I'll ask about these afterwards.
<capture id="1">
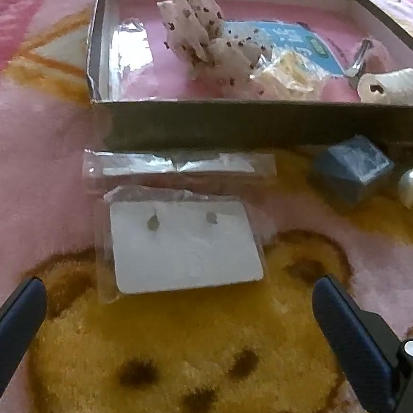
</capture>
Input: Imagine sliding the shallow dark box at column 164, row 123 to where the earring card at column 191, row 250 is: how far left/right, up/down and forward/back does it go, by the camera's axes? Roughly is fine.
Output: right: 0.01 metres / down: 0.06 metres / back: 0.03 metres
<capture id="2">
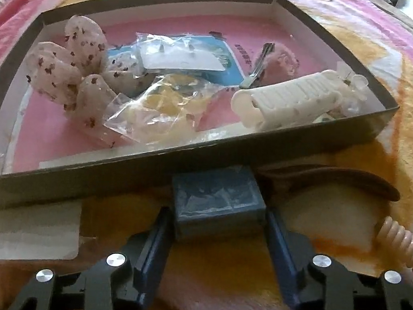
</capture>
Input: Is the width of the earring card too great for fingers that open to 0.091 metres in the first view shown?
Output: no
